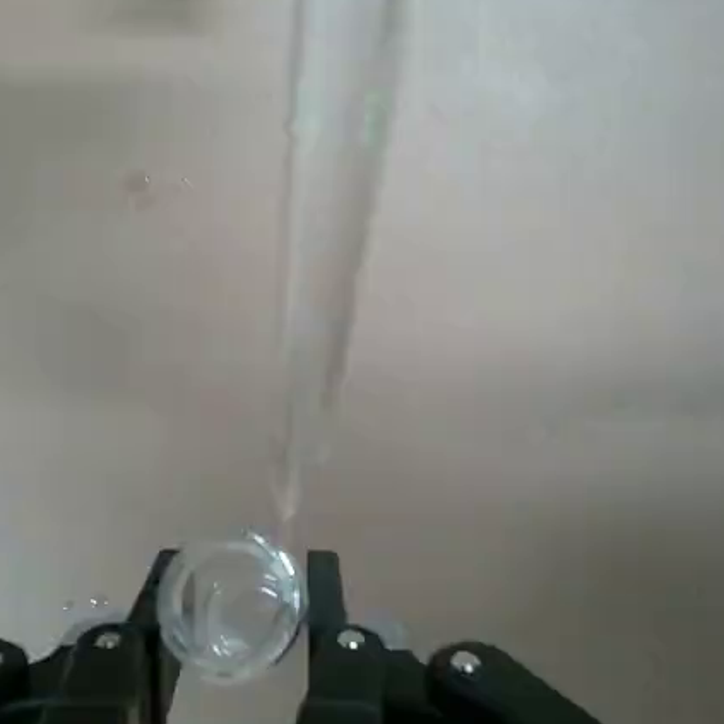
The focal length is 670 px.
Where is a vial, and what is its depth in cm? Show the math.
Position in the image: (233, 605)
Opposite edges: (220, 541), (244, 678)
Size in pixels = √((244 − 220)² + (678 − 541)²) = 139 px
True size ≈ 2.7 cm
Depth = focal length × true size / size in pixels = 670 × 2.7 / 139 = 13.0 cm
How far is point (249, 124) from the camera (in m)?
0.330
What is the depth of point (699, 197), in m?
0.320
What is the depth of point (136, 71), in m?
0.336
